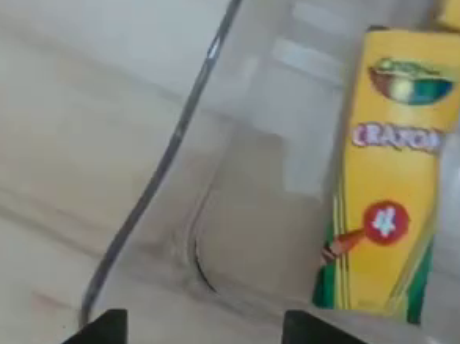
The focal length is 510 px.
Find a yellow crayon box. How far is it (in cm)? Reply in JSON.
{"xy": [416, 65], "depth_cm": 17.3}
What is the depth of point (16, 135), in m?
0.214
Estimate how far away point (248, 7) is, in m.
0.195
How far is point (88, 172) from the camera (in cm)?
21.2
